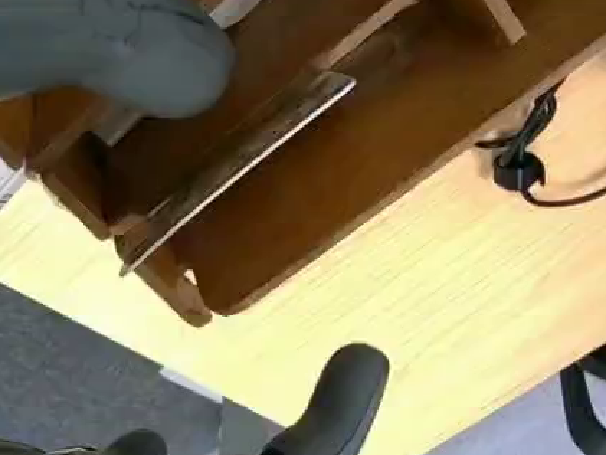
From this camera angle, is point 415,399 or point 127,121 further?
point 415,399

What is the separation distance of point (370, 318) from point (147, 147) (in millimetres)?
282

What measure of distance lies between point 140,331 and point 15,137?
8.96 inches

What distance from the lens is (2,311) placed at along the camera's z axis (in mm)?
1340

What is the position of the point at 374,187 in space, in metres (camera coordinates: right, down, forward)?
(0.017, -0.009, 0.156)

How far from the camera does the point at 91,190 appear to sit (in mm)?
157

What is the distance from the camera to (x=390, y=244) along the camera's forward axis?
377 millimetres

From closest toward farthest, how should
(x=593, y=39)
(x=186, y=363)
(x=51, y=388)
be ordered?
(x=593, y=39) < (x=186, y=363) < (x=51, y=388)

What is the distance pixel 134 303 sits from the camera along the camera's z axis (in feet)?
1.11

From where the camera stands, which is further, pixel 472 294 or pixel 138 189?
pixel 472 294

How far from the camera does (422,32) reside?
0.560 feet

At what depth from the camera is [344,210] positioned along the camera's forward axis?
0.16m

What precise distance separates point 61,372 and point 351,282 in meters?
1.34

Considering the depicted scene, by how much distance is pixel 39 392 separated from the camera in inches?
60.07

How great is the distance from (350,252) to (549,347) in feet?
0.79

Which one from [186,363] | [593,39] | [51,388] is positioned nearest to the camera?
[593,39]

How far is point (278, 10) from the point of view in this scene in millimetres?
162

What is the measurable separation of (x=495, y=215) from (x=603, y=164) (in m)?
0.07

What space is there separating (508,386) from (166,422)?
4.798ft

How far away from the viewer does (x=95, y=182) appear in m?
0.16

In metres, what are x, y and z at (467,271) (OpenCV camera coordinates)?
(0.104, 0.029, 0.418)

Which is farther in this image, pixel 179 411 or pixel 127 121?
pixel 179 411

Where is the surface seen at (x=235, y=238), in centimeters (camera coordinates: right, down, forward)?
(-1.9, 0.3, 17.2)
